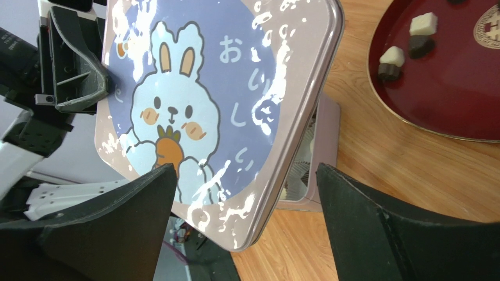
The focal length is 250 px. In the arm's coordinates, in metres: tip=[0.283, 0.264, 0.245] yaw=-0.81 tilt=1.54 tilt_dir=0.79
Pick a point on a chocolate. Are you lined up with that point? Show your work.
Chocolate: pixel (422, 43)
Spot straight below the gripper: (257, 174)
Gap right in the image: about 0.118 m
Gap up in the image: about 0.215 m
Image right, in the arm's axes = (cos(yaw), sin(yaw)) = (cos(-0.81), sin(-0.81)) = (0.689, -0.724)
Image up, in the arm's axes = (-sin(yaw), cos(yaw)) = (0.724, 0.689)
Move = gap right * image right + gap up * image up = 0.118 * (0.689, -0.724) + 0.215 * (0.724, 0.689) = (0.237, 0.063) m
New position = tip + move = (0.283, 0.264) + (0.237, 0.063) = (0.520, 0.327) m
Length of the move = sqrt(0.237^2 + 0.063^2) = 0.245 m
Lined up (within 0.02 m)? 0.245 >= 0.02, so no
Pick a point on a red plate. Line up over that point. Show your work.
Red plate: pixel (443, 96)
Spot straight below the gripper: (257, 174)
Gap right in the image: about 0.105 m
Gap up in the image: about 0.141 m
Image right, in the arm's axes = (cos(yaw), sin(yaw)) = (cos(-0.81), sin(-0.81)) = (0.689, -0.724)
Image up, in the arm's axes = (-sin(yaw), cos(yaw)) = (0.724, 0.689)
Move = gap right * image right + gap up * image up = 0.105 * (0.689, -0.724) + 0.141 * (0.724, 0.689) = (0.174, 0.021) m
New position = tip + move = (0.283, 0.264) + (0.174, 0.021) = (0.457, 0.285) m
Length of the move = sqrt(0.174^2 + 0.021^2) = 0.175 m
Lined up before the move (within 0.02 m)? 0.175 >= 0.02, so no
